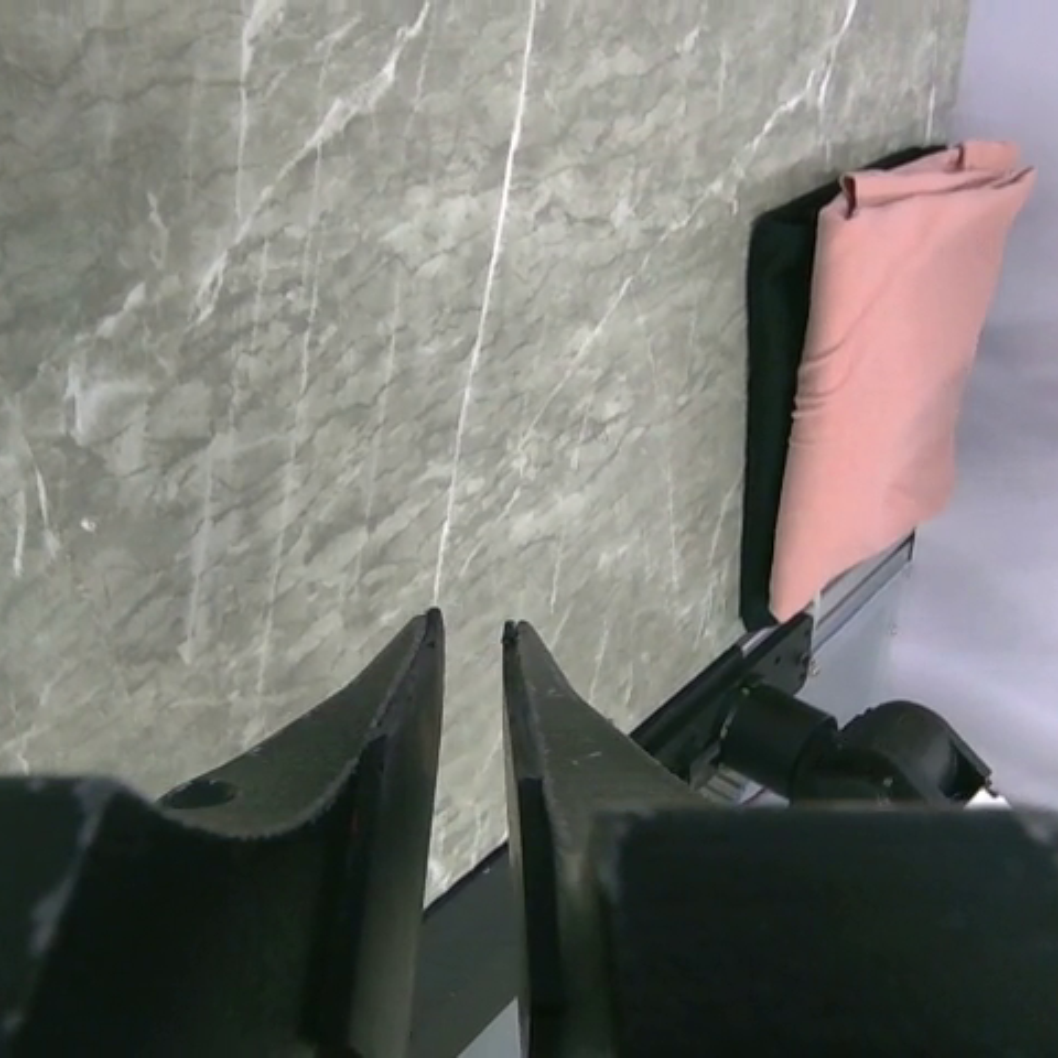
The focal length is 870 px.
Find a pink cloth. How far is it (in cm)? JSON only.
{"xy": [913, 236], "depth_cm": 44.6}
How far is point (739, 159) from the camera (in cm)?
41.0
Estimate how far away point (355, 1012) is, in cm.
7.3
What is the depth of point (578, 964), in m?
0.042
